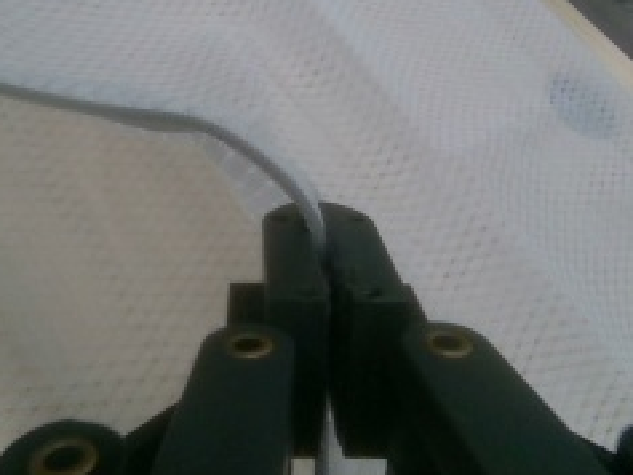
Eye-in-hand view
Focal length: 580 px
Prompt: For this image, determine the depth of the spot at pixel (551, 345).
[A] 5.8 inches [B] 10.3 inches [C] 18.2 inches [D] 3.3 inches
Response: [B] 10.3 inches

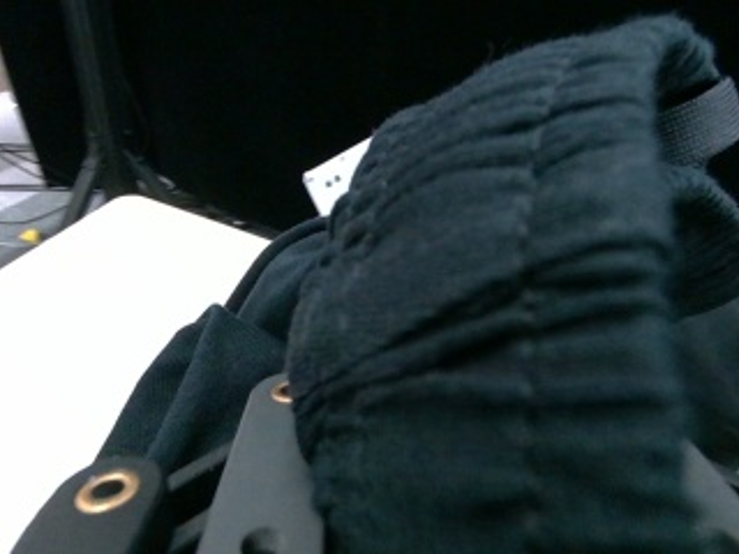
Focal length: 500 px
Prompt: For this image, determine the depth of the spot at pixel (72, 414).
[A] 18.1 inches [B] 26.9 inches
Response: [A] 18.1 inches

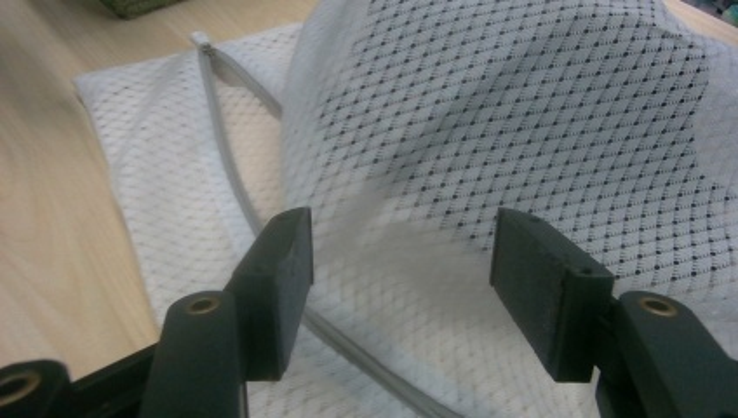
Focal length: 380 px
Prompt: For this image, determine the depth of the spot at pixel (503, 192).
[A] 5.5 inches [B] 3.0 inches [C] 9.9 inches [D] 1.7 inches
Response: [A] 5.5 inches

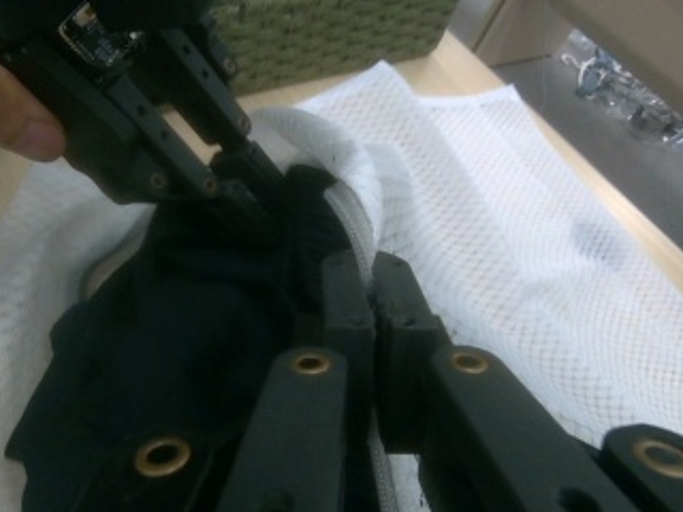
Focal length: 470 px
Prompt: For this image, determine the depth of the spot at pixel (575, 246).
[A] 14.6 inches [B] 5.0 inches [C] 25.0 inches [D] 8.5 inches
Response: [A] 14.6 inches

